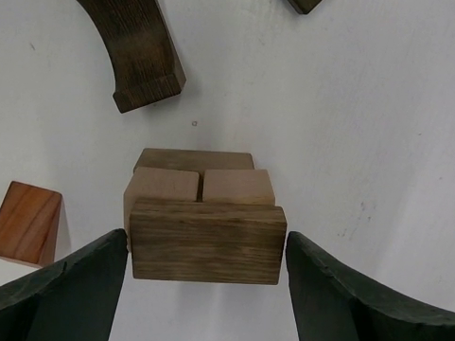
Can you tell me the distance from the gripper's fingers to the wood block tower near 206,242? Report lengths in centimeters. 0.7
